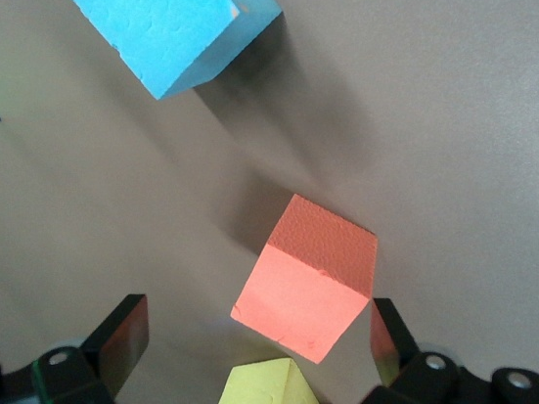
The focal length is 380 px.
(1) If the picture were mirrored top-to-bottom, would the red-orange block at 307,289 then sit nearer the bottom edge than the light blue block at 177,2?
Solution: no
(2) If you number the objects in this photo along a horizontal line so that the light blue block at 177,2 gets a smaller number than the red-orange block at 307,289, do you start counting from the right or left?
Solution: left
(3) Camera's view: is rightward or leftward the way to push the light blue block at 177,2 so it ends up touching the red-orange block at 307,289?
Solution: rightward
